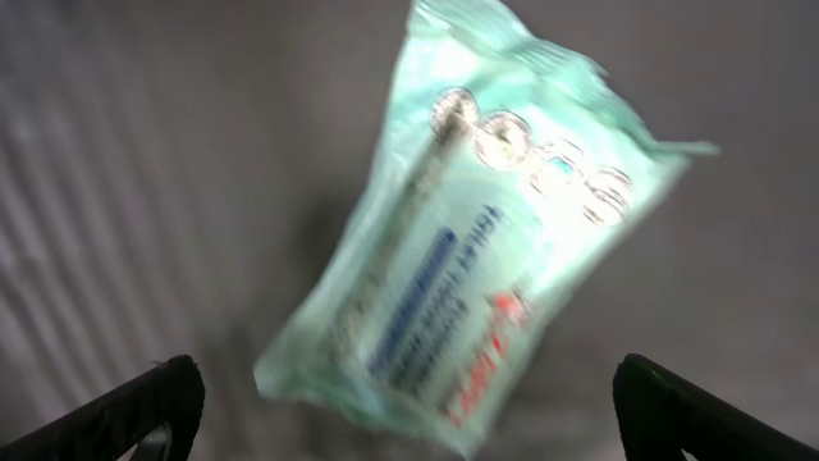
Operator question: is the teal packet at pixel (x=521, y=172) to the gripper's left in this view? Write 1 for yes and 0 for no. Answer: 0
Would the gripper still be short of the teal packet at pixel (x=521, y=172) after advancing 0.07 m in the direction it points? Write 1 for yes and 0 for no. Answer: 0
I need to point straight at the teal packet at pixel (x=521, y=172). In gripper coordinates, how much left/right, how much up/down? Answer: 0.033 m right; 0.034 m up
